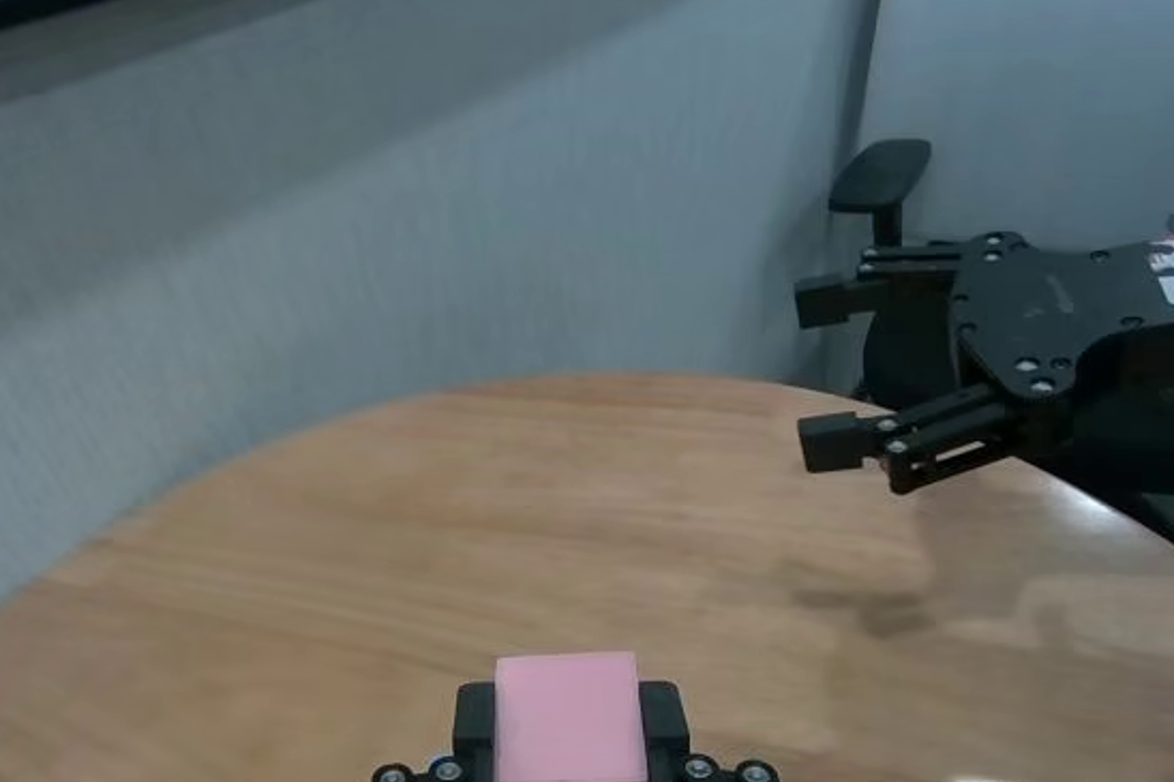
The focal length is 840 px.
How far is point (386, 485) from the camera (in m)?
0.451
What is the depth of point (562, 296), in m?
0.766
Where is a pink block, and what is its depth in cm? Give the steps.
Pixel: (570, 727)
Endpoints: (495, 750), (643, 750)
Size in the image = 643 - 495 = 148 px
Actual size ≈ 2.9 cm
Distance from the camera = focal length * actual size / size in the image = 840 * 2.9 / 148 = 16.5 cm
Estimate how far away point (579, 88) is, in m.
0.705
